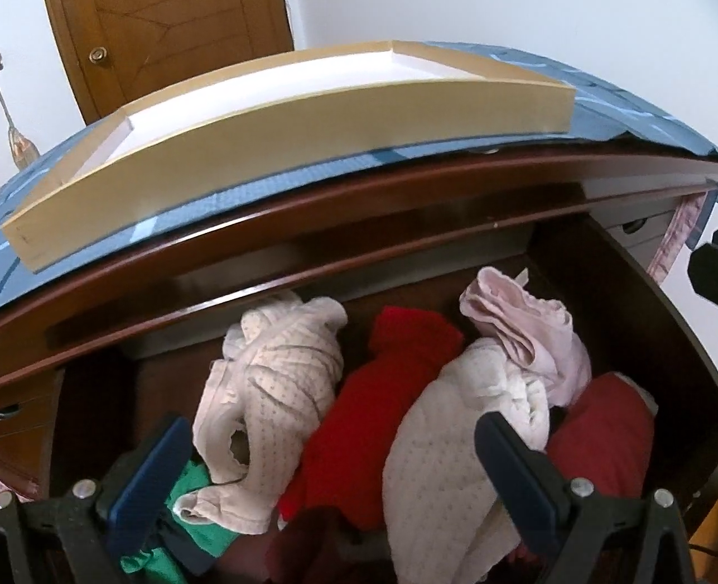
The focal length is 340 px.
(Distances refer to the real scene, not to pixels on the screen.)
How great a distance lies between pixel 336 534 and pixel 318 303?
5.07 inches

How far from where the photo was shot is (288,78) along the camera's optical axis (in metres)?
0.291

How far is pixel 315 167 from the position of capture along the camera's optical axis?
134 millimetres

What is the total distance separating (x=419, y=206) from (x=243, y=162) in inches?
3.07

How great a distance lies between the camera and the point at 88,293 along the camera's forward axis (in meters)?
0.116

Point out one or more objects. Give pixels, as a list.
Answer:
- open dark wooden drawer [666, 339]

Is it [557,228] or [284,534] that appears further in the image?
[557,228]

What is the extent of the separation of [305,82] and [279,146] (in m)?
0.194

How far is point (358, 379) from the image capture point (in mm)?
186

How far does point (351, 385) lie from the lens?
185 mm

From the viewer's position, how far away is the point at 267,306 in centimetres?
19.2

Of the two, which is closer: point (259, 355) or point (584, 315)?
point (259, 355)

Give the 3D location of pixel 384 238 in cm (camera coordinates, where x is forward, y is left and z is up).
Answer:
(16.4, -1.2, 2.6)

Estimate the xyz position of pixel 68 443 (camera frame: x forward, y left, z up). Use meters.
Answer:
(0.131, 0.168, -0.085)

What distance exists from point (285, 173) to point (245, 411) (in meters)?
0.111

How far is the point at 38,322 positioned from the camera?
0.112 meters

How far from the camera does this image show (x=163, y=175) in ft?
0.395
